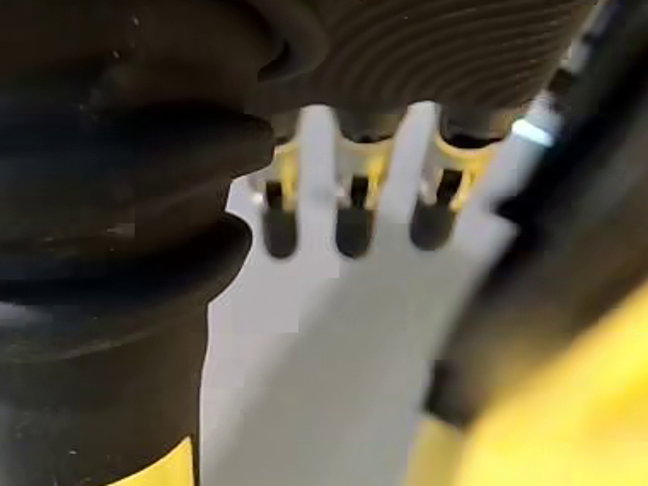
Prompt: Depth order question: does pixel x=92, y=299 come after pixel x=640, y=282 going away from the camera? Return a boolean.
Response: False

Prompt: depth from camera for pixel x=394, y=81
Answer in centimeters.
Response: 9.2 cm

Prompt: Tell me if pixel x=96, y=357 is nearer to the camera than 3.1 cm. Return a boolean.
Response: False

